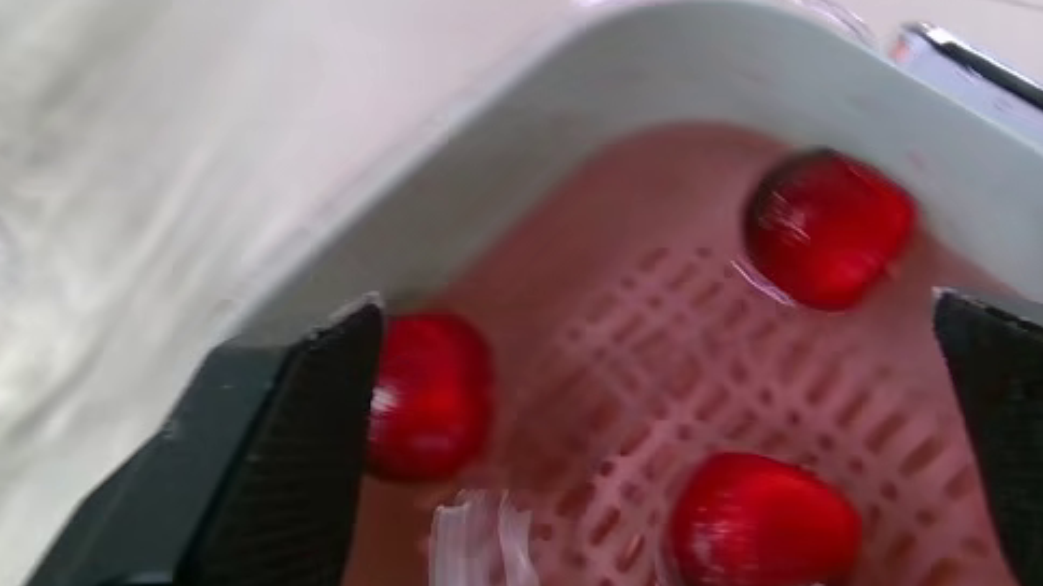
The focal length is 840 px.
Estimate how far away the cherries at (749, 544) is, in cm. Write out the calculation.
Actual size ~ 2.9 cm
Edge pixels: (672, 515), (845, 581)
Apparent size = sqrt((845 - 672)**2 + (581 - 515)**2) = 185 px
Depth = focal length * actual size / apparent size = 840 * 2.9 / 185 = 13.2 cm
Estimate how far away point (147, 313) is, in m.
0.219
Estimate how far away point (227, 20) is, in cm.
26.9
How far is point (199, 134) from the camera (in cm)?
24.6
